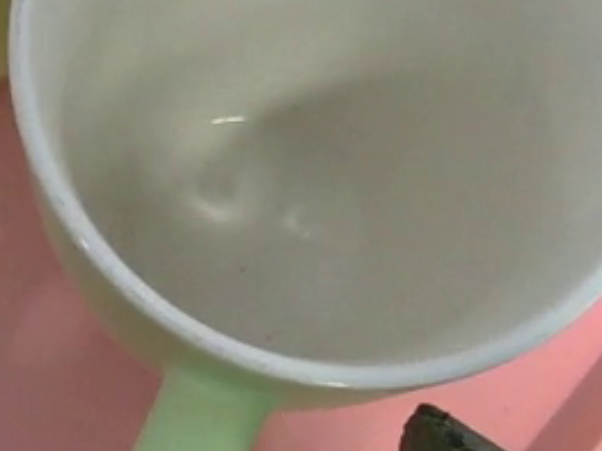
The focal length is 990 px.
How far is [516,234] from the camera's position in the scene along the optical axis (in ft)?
0.480

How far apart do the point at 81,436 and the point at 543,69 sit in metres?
0.114

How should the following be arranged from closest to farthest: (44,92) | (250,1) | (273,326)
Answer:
1. (44,92)
2. (250,1)
3. (273,326)

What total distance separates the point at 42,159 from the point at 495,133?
7.8 centimetres

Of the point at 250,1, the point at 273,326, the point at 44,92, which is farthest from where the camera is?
the point at 273,326

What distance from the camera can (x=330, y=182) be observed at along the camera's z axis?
20.1cm

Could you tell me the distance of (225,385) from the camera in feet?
0.388

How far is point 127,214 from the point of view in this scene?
0.194m

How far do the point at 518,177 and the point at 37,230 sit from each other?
0.104 meters

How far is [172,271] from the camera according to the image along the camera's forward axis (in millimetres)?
200

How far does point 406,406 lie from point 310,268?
0.038 m

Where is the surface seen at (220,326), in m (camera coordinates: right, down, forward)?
(-0.017, 0.020, 0.199)

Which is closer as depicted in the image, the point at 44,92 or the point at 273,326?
the point at 44,92

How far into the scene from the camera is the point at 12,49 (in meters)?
0.110

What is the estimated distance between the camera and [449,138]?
171 mm

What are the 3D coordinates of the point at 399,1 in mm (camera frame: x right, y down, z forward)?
(15, -36, 164)

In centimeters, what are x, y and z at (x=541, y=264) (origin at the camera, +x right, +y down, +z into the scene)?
(3.1, 0.5, 13.4)

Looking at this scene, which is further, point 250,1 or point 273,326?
point 273,326

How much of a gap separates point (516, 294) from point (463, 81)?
0.045 metres

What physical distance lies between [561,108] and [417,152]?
3.9 cm

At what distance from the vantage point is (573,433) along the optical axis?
21.6cm

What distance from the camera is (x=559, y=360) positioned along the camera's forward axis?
0.223 meters
